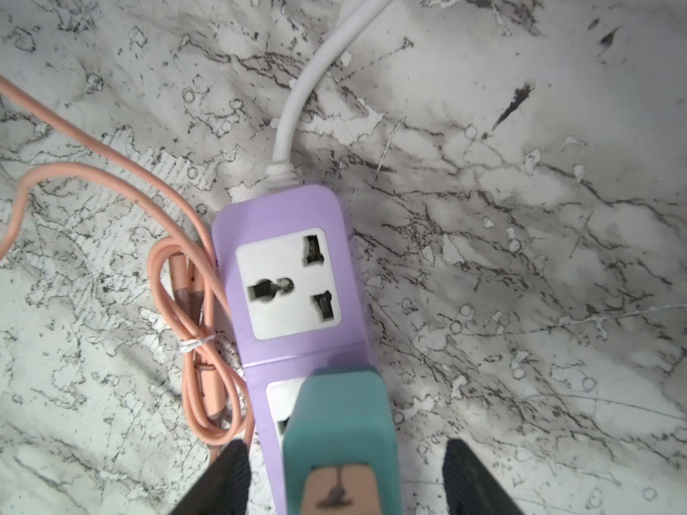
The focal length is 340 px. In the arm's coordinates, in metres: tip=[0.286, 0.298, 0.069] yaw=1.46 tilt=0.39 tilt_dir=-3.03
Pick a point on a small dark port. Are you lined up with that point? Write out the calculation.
Small dark port: pixel (315, 257)
Where the gripper would land: (350, 463)
Gap right in the image ≈ -0.016 m
Gap up in the image ≈ 0.053 m
Image right, in the arm's axes = (cos(yaw), sin(yaw)) = (cos(1.46), sin(1.46)) = (0.111, 0.994)
Image up, in the arm's axes = (-sin(yaw), cos(yaw)) = (-0.994, 0.111)
Move = gap right * image right + gap up * image up = -0.016 * (0.111, 0.994) + 0.053 * (-0.994, 0.111) = (-0.054, -0.010) m
Goal = tip + move = (0.286, 0.298) + (-0.054, -0.010) = (0.232, 0.288) m
Length of the move = sqrt((-0.054)^2 + (-0.010)^2) = 0.055 m
Lined up (within 0.02 m)? 0.055 >= 0.02, so no
